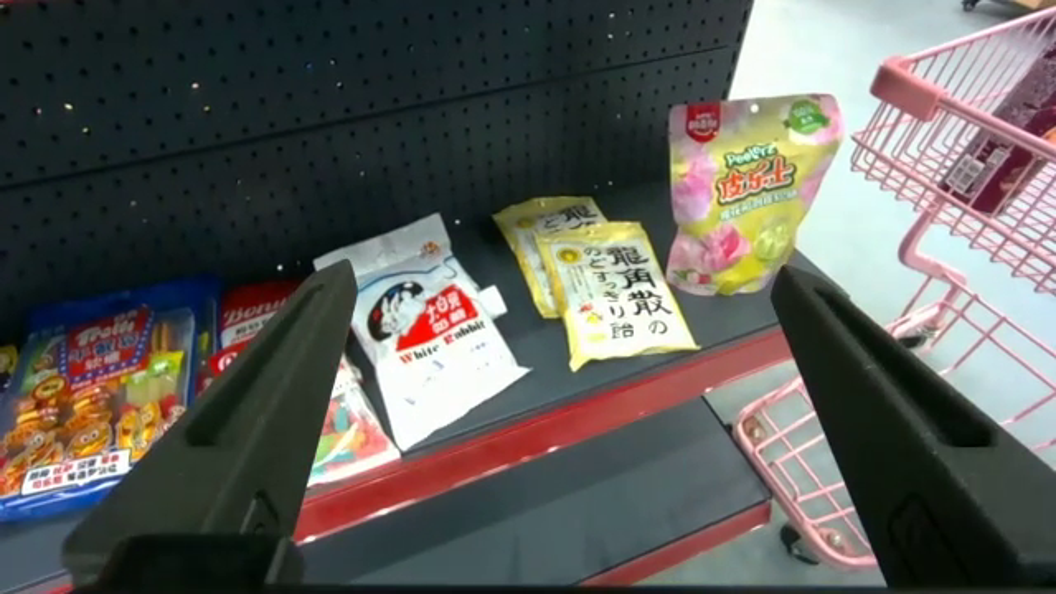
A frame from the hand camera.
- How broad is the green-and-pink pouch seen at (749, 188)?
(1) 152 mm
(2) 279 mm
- 1
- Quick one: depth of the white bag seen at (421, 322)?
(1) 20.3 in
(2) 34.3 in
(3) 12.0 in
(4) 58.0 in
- 1
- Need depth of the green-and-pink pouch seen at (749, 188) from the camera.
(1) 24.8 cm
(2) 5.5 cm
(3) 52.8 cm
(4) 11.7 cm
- 3
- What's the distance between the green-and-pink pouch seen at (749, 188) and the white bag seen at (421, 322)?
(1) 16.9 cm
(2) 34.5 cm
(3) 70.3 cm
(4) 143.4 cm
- 2
